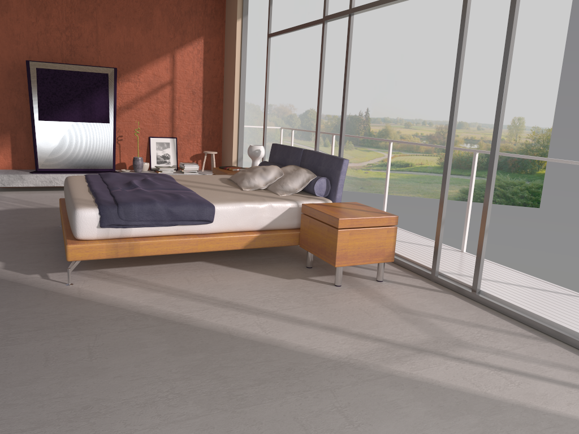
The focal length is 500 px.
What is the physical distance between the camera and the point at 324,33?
18.7ft

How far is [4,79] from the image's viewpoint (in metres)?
7.27

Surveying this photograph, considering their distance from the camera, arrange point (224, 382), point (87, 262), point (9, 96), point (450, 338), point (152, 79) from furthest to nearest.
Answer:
point (152, 79)
point (9, 96)
point (87, 262)
point (450, 338)
point (224, 382)

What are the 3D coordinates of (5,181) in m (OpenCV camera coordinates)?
(-3.98, -0.50, 7.03)

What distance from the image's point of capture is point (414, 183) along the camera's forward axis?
956 inches

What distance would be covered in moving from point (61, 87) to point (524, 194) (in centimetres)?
2130

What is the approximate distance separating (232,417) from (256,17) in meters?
24.9

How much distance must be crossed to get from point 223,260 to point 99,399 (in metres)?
2.28

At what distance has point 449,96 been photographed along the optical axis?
912 inches

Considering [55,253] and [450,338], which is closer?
[450,338]

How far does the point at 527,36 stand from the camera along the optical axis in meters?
21.9

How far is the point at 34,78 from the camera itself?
7079 millimetres

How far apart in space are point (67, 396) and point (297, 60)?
23.9m

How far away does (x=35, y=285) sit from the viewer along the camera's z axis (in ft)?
12.0

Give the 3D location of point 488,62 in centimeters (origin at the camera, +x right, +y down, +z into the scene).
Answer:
(894, -694, 2250)

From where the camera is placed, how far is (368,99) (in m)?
24.1

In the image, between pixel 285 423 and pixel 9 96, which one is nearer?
pixel 285 423

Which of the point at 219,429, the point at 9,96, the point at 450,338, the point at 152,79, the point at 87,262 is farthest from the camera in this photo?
the point at 152,79

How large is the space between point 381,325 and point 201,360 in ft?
4.03

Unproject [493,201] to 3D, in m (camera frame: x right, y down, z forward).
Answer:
(9.59, -0.73, 23.53)

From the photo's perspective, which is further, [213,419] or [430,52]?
[430,52]

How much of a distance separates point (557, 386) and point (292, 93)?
2338 cm

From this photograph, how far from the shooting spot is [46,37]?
739cm
